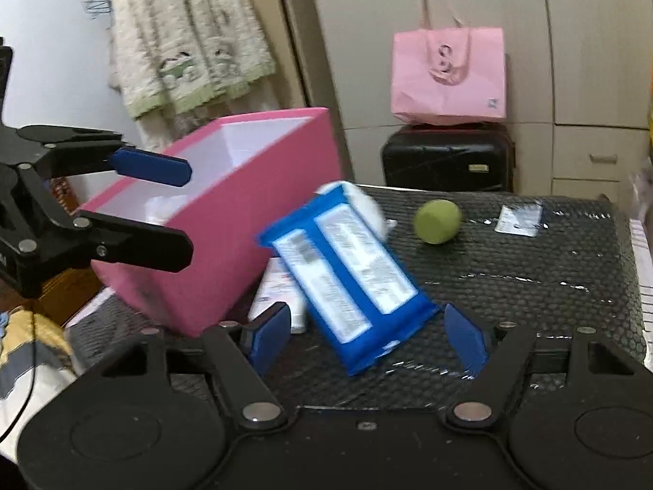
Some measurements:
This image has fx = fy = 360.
Which direction, right or left, would a robot push the blue plastic wipes pack to get it to the pink box @ column 260, row 164?
[1] right
[2] left
=> [2] left
Check this for me: is the blue plastic wipes pack wider than 10cm?
[1] Yes
[2] No
=> [2] No
To get to the pink box @ column 260, row 164, does the blue plastic wipes pack need to travel up or down in the frame?
[1] down
[2] up
=> [2] up
